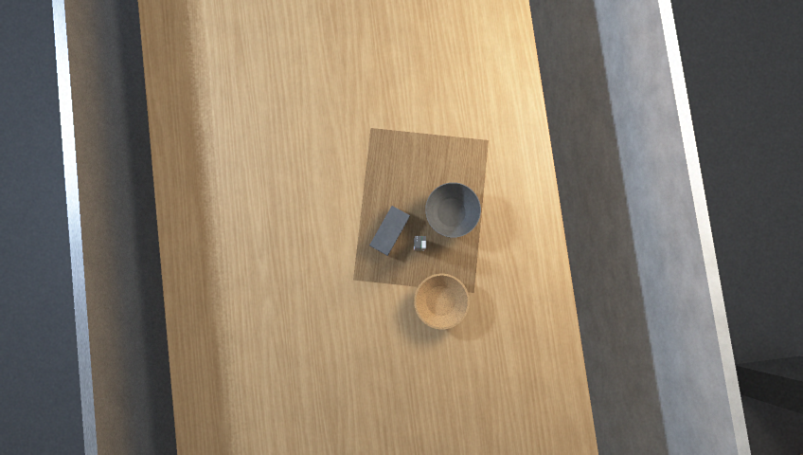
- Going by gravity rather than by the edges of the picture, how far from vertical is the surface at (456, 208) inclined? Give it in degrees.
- 90 degrees
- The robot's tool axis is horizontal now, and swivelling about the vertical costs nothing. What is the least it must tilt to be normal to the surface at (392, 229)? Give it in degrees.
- 90 degrees
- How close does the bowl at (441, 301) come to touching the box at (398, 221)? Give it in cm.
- 8.3cm
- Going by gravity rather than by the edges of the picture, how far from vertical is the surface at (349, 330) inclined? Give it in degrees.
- 90 degrees
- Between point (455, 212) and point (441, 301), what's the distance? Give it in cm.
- 17.5cm
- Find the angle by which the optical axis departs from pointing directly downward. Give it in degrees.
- 6 degrees
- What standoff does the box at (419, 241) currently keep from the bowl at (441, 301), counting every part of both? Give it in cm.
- 5.0cm
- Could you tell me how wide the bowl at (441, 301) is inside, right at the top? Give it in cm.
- 9.7cm
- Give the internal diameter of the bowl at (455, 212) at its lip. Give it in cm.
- 10.2cm
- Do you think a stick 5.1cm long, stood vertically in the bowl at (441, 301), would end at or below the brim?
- No
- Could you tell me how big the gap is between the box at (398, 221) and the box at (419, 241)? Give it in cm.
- 2.9cm
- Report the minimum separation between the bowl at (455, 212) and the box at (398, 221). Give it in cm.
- 3.3cm
